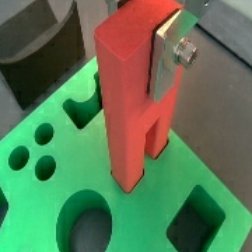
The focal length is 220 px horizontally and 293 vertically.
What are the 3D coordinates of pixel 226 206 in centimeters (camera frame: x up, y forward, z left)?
(-5.9, 21.3, -9.7)

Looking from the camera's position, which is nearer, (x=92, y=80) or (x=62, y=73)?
(x=92, y=80)

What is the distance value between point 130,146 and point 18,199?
0.129 m

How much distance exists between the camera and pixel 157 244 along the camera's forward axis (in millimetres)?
200

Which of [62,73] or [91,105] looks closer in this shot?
[91,105]

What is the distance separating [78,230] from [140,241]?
0.273ft

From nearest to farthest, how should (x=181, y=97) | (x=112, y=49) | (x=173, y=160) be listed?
(x=112, y=49), (x=173, y=160), (x=181, y=97)

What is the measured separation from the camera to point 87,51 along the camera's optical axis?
36.5cm

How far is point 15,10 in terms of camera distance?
408mm

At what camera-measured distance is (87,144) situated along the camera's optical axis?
0.790 ft

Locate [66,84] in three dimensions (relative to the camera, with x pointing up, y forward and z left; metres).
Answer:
(0.039, 0.274, 0.074)

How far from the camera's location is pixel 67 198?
218 millimetres

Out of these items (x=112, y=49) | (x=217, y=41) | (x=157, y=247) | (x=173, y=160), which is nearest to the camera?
(x=112, y=49)

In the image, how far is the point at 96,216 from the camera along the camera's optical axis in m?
0.256

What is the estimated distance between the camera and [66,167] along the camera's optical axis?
231mm

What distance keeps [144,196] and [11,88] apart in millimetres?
206

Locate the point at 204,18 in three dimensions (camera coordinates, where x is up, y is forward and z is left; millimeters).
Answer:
(141, 376, -139)

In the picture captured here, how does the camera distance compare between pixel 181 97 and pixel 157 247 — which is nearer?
pixel 157 247

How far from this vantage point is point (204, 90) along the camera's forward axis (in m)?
0.331

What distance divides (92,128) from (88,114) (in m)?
0.037

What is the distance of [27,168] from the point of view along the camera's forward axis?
23.0cm

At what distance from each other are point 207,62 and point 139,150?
0.232m

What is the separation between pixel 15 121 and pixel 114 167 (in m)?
0.185
